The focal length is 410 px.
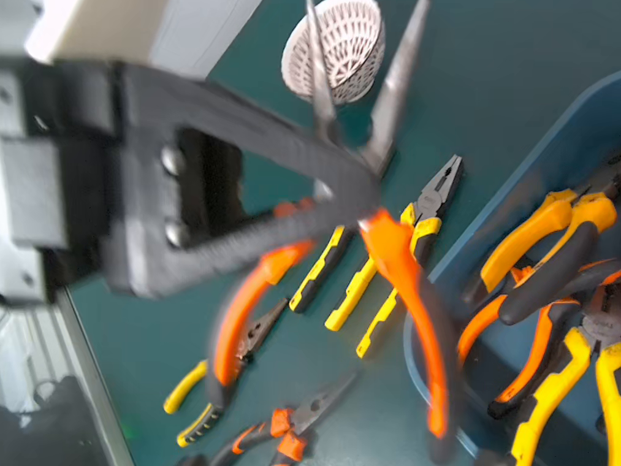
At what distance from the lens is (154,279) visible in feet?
0.45

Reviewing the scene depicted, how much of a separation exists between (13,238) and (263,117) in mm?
85

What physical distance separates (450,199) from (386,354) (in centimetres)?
13.6

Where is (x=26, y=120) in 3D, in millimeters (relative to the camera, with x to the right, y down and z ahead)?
(-85, -31, 130)

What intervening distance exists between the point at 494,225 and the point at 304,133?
199 mm

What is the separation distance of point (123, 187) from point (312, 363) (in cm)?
27.0

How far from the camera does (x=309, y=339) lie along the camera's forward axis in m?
0.38

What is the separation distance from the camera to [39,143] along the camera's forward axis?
0.420 feet

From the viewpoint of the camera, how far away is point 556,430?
0.845 feet

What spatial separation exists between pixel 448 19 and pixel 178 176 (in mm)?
403

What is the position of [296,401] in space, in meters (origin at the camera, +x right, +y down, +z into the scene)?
(-0.011, 0.140, 0.363)

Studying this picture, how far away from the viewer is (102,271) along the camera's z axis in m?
0.15

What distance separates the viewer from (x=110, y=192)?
0.14 metres

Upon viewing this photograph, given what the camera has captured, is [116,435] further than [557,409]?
Yes

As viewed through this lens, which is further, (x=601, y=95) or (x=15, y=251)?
(x=601, y=95)

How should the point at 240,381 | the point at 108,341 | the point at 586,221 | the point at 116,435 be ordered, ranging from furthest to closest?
1. the point at 108,341
2. the point at 116,435
3. the point at 240,381
4. the point at 586,221

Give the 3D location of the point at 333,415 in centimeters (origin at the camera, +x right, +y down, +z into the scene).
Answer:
(2.1, 14.3, 33.9)

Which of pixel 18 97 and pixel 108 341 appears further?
pixel 108 341

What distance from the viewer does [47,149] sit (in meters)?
0.13

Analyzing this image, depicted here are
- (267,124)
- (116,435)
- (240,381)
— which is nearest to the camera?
(267,124)

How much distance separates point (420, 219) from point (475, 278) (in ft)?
0.26

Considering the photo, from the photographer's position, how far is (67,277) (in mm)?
145

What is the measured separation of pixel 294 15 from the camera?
1.878 feet
